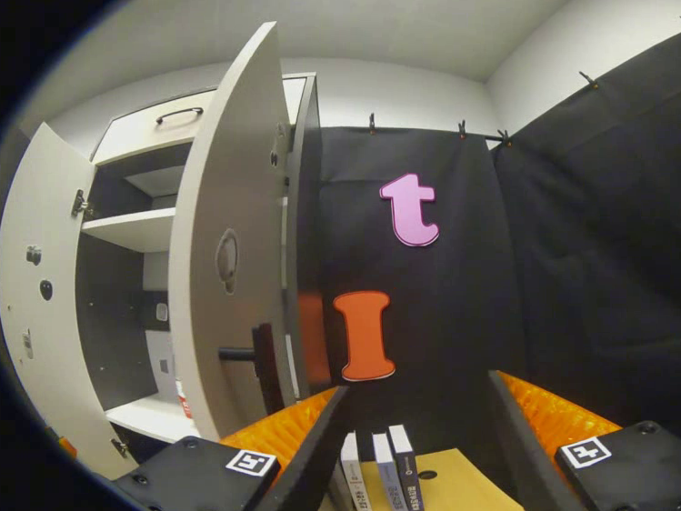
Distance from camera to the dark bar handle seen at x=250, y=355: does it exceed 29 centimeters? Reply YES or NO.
NO

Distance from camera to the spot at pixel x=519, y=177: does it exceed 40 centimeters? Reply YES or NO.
YES

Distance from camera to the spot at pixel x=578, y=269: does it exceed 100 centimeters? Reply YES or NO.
NO

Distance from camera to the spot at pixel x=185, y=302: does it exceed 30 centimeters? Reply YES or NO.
NO

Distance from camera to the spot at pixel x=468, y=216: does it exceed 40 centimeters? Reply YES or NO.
YES

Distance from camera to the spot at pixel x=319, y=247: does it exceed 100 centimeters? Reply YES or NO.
NO

